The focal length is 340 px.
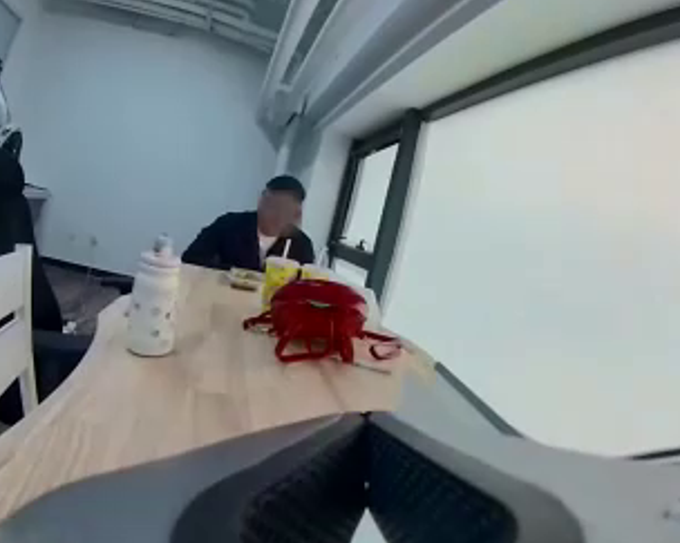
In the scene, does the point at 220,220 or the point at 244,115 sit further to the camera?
the point at 244,115

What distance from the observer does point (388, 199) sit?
1.753 meters

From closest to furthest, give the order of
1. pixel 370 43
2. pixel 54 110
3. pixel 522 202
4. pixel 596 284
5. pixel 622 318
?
pixel 622 318 < pixel 596 284 < pixel 522 202 < pixel 370 43 < pixel 54 110

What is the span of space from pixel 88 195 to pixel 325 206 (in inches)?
93.63

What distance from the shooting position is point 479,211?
1228 mm

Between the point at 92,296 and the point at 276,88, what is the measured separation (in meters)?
2.336

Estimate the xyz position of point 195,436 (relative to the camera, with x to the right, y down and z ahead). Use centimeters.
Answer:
(-16.6, 19.3, 35.9)

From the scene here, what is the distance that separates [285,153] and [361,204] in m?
1.084

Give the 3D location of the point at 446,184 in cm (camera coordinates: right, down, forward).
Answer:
(48.9, -39.9, 146.8)

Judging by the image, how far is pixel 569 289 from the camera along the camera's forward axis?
2.707 feet

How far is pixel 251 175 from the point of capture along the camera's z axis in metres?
3.276

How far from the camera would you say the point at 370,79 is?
1692mm

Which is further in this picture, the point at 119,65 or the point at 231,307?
the point at 119,65

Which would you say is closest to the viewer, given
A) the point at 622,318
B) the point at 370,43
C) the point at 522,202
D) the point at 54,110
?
the point at 622,318

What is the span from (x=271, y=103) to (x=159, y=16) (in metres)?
1.495

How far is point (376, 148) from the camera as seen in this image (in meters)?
2.125

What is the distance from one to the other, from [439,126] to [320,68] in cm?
84.9

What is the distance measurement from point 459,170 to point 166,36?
328.4 cm

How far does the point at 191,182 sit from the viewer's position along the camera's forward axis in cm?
310.8

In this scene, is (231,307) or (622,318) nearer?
(622,318)

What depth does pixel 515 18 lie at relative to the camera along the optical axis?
2.539 feet

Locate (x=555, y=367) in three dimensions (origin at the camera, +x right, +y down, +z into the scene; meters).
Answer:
(0.591, 0.277, 0.823)

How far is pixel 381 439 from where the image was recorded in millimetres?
100
